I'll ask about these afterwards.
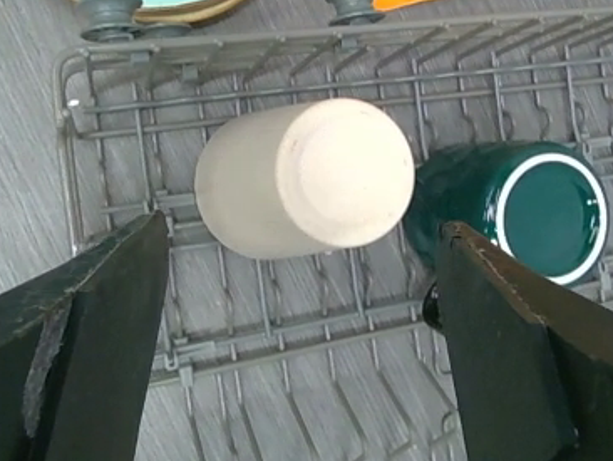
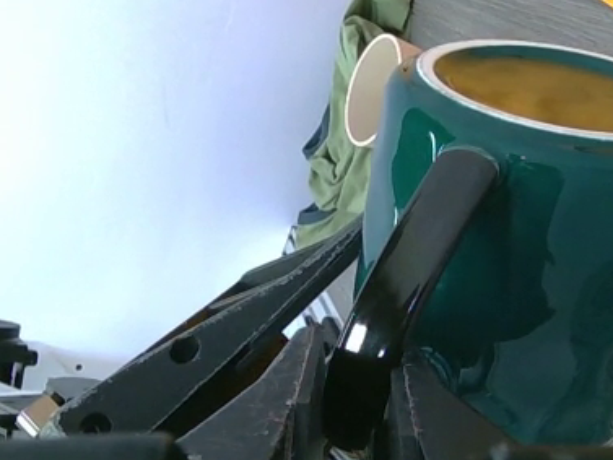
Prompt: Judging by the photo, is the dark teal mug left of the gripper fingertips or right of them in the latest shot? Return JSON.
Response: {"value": "right"}

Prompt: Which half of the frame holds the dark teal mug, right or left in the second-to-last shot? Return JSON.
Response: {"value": "right"}

